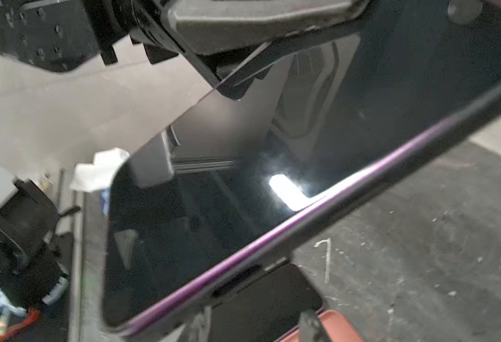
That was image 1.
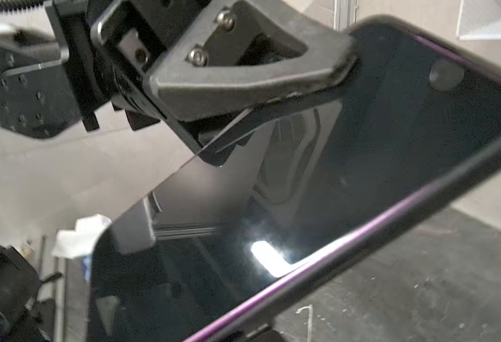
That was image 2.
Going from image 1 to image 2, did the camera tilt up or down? up
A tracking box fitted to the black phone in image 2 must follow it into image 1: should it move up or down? up
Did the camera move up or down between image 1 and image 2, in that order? up
